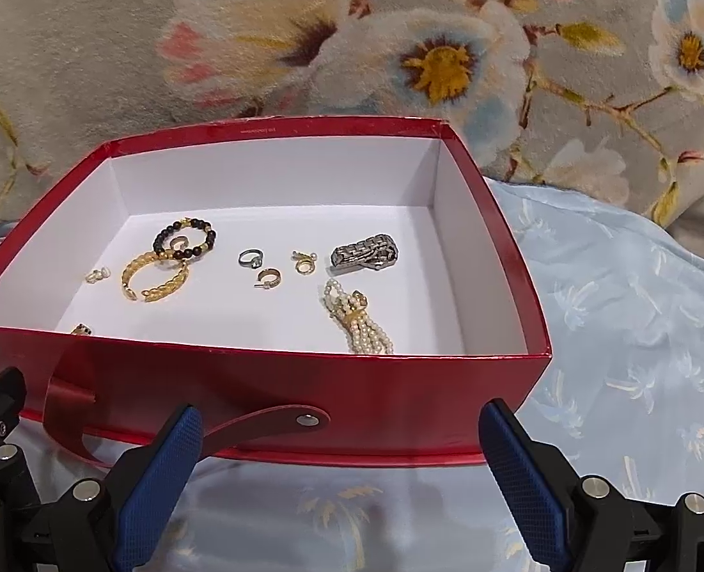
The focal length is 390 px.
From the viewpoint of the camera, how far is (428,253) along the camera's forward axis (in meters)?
0.32

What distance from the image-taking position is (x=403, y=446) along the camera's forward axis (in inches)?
7.28

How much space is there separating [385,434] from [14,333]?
18.9 centimetres

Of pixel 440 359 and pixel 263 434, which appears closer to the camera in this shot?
pixel 440 359

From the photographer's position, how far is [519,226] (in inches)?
13.47

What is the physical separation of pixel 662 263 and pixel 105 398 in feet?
1.68

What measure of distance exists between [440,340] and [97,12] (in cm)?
42.0

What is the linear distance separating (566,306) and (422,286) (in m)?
0.13

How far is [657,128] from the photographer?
13.24 inches

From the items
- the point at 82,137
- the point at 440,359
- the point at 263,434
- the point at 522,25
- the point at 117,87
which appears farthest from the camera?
the point at 82,137

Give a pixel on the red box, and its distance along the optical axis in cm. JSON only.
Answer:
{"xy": [314, 382], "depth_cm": 14.7}

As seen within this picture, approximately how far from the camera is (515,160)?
409 millimetres

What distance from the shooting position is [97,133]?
345 millimetres

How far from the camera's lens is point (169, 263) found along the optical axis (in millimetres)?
313

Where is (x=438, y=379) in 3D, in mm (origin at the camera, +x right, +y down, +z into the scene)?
(33, 35, 144)

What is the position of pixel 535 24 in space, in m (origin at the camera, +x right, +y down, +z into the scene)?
(0.174, -0.248, 0.285)

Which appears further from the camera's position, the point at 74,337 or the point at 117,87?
the point at 117,87

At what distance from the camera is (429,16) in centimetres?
28.9
